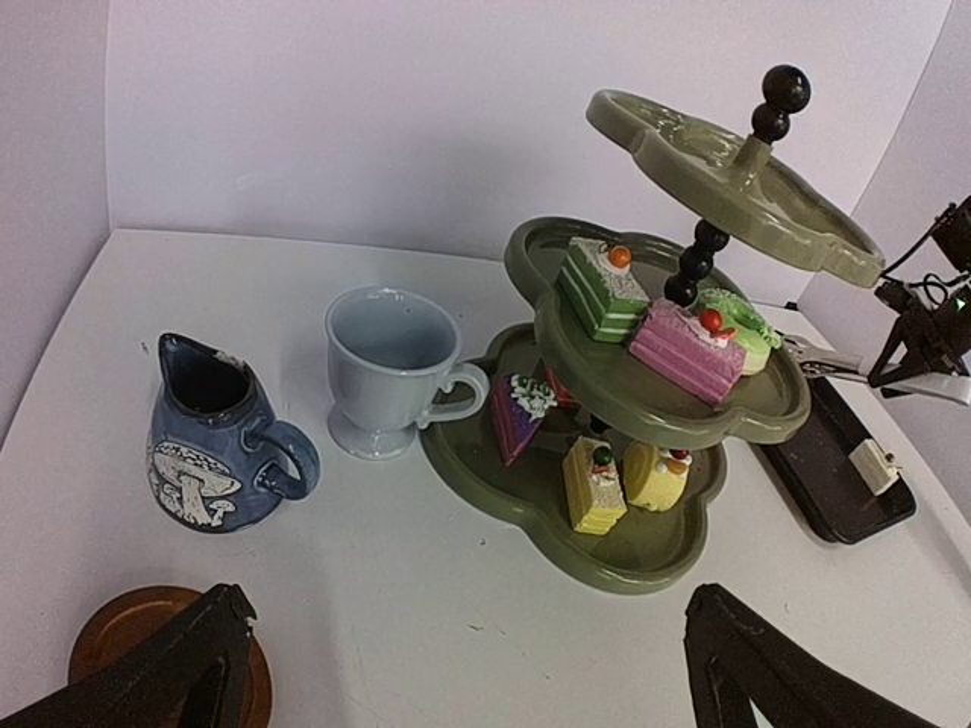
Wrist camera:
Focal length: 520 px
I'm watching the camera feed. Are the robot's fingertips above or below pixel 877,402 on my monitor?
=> Below.
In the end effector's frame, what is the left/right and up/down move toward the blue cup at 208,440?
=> Left: 0.135 m, down: 0.056 m.
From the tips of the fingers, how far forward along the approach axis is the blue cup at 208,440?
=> 0.139 m.
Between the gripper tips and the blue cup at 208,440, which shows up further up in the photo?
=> The blue cup at 208,440.
